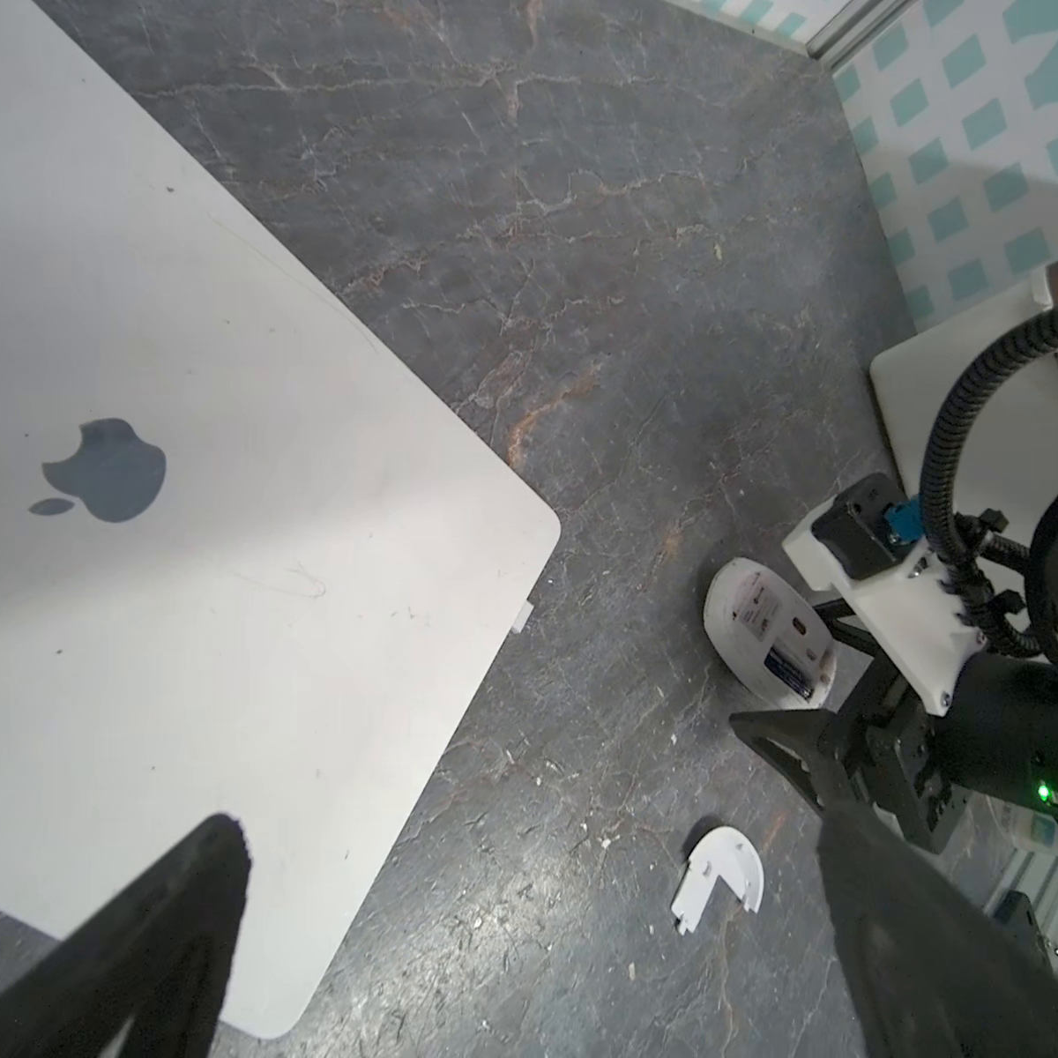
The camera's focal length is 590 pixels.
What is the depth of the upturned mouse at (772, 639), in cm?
34.6
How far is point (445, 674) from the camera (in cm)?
25.1
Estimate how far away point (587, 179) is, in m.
0.379
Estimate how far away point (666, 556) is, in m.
0.346
